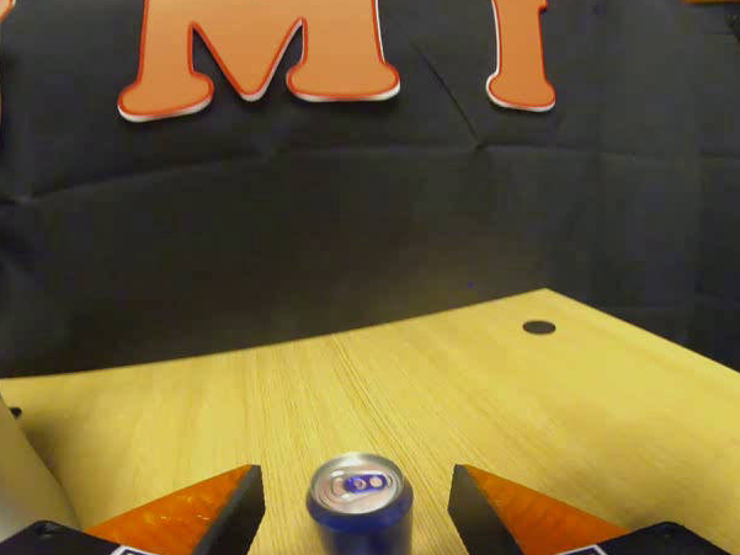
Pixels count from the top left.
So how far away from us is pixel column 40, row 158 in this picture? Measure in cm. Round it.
37 centimetres
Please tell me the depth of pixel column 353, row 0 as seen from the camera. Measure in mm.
422 millimetres
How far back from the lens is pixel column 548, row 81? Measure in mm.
514 millimetres
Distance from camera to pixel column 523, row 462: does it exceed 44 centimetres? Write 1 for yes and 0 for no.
0
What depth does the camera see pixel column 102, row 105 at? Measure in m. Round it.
0.38 metres
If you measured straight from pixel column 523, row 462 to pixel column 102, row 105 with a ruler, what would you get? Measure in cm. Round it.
68 centimetres
